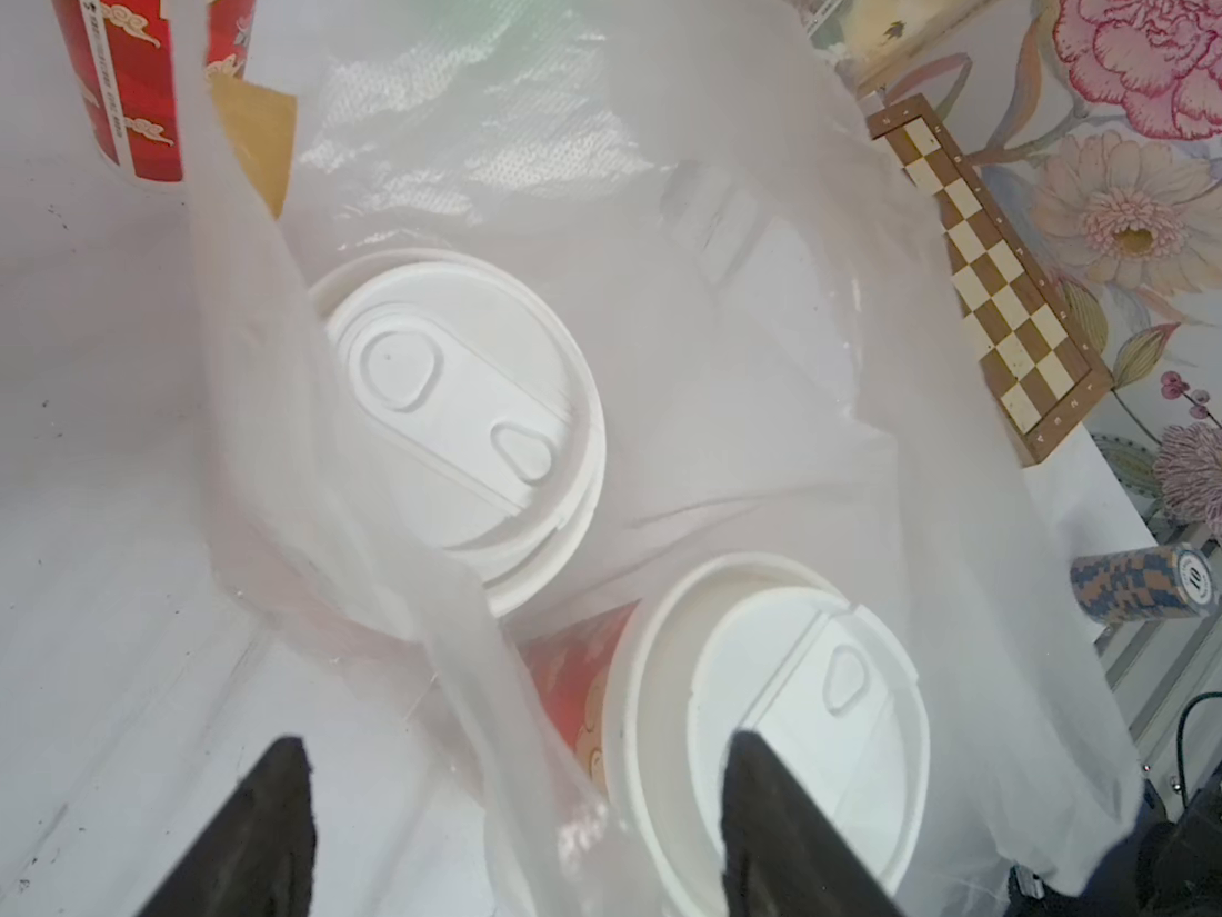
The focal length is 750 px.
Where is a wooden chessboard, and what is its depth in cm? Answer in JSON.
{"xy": [1047, 379], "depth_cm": 50.5}
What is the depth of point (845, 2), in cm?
47.0
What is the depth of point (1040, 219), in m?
0.597
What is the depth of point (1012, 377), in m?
0.494
